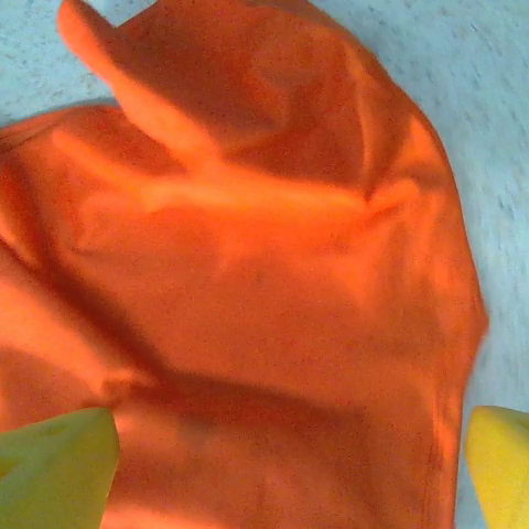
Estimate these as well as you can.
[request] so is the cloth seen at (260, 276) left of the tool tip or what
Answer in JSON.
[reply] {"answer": true}
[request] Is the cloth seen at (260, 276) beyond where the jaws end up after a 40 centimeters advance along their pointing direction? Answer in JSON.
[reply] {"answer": false}
